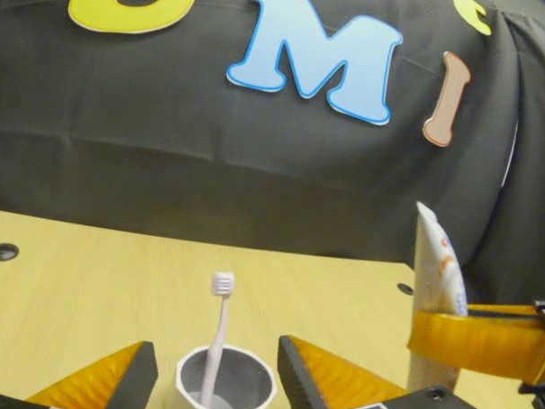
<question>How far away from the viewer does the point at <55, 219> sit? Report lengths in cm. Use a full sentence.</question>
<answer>Looking through the camera, the point at <55, 219> is about 50.7 centimeters away.</answer>
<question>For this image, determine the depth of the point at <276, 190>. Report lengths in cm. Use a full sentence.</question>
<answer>Seen from the camera, the point at <276, 190> lies at a depth of 65.8 centimeters.</answer>
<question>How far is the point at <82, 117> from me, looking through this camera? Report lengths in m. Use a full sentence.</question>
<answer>From where the picture was taken, the point at <82, 117> is about 0.471 meters away.</answer>
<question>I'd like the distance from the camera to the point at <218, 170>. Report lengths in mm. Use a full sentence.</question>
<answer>The camera sees the point at <218, 170> at a depth of 602 millimeters.</answer>
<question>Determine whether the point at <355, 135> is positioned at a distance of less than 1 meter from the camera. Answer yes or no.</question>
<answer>Yes</answer>
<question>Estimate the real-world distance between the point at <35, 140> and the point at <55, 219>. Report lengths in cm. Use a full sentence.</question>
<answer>The distance of the point at <35, 140> from the point at <55, 219> is about 20.9 centimeters.</answer>
